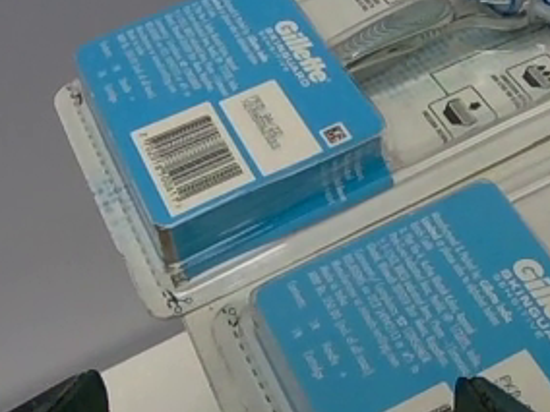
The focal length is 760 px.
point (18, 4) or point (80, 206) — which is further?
point (80, 206)

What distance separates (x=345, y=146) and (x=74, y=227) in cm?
29.7

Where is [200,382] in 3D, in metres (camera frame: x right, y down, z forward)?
(-0.057, 0.135, 0.574)

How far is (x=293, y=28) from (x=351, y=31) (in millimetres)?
18

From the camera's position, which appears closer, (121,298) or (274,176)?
(274,176)

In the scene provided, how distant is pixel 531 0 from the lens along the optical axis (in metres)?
0.245

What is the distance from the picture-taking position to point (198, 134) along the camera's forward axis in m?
0.219

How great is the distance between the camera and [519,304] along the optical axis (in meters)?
0.175

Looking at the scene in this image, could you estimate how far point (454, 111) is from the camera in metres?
0.237

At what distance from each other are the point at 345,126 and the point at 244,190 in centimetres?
3.4

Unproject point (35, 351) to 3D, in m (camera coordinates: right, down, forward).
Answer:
(-0.171, 0.104, 0.543)

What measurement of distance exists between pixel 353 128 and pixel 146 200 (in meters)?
0.060

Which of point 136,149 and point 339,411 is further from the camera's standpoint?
point 136,149

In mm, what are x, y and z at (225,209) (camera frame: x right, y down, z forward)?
(-13, 1, 206)

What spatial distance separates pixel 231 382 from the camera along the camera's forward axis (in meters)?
0.196

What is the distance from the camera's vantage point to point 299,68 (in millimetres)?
229

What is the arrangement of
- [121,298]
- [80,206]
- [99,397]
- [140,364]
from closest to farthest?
[99,397]
[80,206]
[121,298]
[140,364]

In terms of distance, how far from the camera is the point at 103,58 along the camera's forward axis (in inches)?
9.53

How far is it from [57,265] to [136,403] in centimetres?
14.3

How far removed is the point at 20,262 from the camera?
47.0 centimetres

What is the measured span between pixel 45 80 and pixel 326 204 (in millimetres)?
218

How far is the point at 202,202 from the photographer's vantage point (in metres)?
0.205

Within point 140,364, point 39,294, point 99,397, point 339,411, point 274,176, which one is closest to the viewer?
point 99,397
